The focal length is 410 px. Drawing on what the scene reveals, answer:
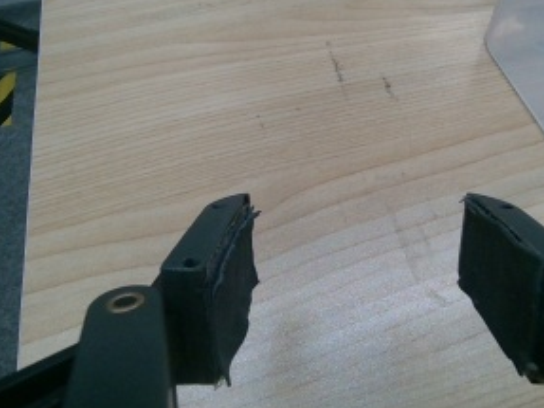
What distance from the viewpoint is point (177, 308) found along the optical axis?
7.2 centimetres

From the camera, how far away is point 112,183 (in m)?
0.187

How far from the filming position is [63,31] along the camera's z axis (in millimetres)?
240

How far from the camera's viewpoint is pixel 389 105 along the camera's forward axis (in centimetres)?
18.8

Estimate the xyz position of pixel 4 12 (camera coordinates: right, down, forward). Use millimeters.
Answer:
(-775, -560, 1271)

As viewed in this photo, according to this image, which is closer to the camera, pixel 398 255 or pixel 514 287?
pixel 514 287

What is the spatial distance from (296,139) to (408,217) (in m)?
0.061

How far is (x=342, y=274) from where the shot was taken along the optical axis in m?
0.153

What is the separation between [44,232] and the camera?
0.179m

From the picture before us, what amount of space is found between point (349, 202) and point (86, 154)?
122mm

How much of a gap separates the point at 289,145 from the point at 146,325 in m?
0.132

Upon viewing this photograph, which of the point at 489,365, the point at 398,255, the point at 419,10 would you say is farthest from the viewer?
the point at 419,10

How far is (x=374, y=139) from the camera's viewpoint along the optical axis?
0.591ft

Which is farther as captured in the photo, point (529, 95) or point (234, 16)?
point (234, 16)

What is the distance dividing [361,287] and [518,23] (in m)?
0.166

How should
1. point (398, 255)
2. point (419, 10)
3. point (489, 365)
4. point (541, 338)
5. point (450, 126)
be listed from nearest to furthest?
point (541, 338), point (489, 365), point (398, 255), point (450, 126), point (419, 10)

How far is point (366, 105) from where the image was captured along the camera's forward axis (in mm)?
189

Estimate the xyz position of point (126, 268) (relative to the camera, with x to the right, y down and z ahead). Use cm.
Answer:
(-5.6, 2.5, 16.7)

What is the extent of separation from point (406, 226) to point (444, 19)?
0.412ft

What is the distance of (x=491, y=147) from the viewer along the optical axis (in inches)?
6.70

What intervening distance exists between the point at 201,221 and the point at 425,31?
0.588 ft

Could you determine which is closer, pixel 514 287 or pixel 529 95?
pixel 514 287

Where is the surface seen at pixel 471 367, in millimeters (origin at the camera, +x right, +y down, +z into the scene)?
(67, 55, 131)
